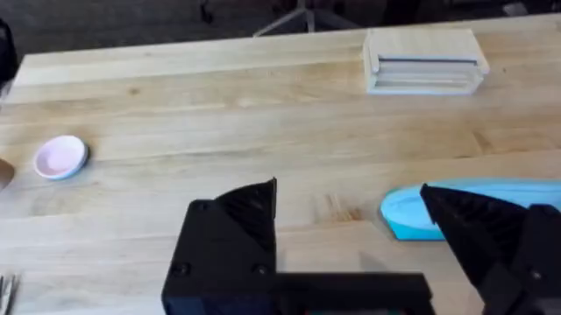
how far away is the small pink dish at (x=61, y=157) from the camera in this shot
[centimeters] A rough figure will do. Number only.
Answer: 52
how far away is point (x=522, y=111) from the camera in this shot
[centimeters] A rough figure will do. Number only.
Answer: 52
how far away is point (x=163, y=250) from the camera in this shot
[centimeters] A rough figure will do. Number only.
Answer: 45
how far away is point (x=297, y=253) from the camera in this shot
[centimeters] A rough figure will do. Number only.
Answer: 44
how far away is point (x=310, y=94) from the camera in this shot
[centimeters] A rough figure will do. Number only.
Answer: 55
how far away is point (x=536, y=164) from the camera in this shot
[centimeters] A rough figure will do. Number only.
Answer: 48
